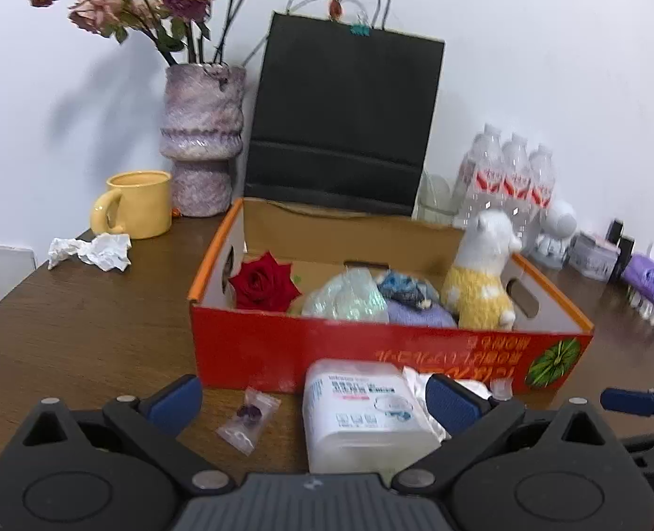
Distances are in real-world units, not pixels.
the spot at (97, 268) distance from the spot at (514, 370) = 44.5 cm
the spot at (404, 281) depth (from camera) = 35.7 cm
the spot at (321, 155) depth (from camera) = 49.7 cm
shallower of the spot at (520, 372) and the spot at (188, 464) = the spot at (188, 464)
depth to the spot at (97, 268) = 35.3 cm
the spot at (464, 39) to the spot at (404, 281) dist = 49.0 cm
